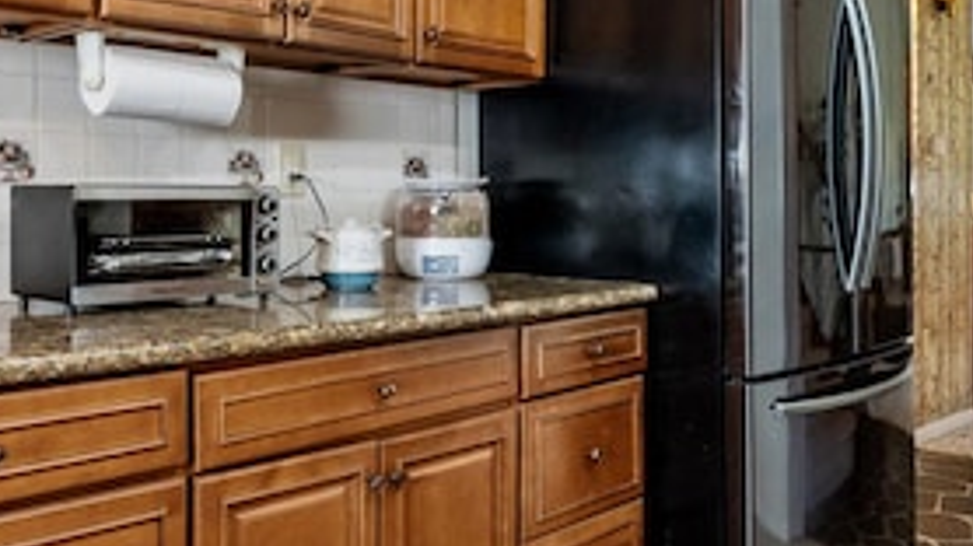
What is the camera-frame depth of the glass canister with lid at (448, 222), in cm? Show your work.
Opposite edges: (391, 228), (490, 228)
True size across the line of sight ~ 23.8 cm
Apparent size = 490 - 391 = 99 px
Focal length ~ 1040 px
Depth = focal length * true size / apparent size = 1040 * 23.8 / 99 = 250.0 cm
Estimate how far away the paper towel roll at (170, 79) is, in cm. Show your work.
Opposite edges: (76, 71), (244, 88)
True size across the line of sight ~ 32.1 cm
Apparent size = sqrt((244 - 76)**2 + (88 - 71)**2) = 169 px
Depth = focal length * true size / apparent size = 1040 * 32.1 / 169 = 197.5 cm
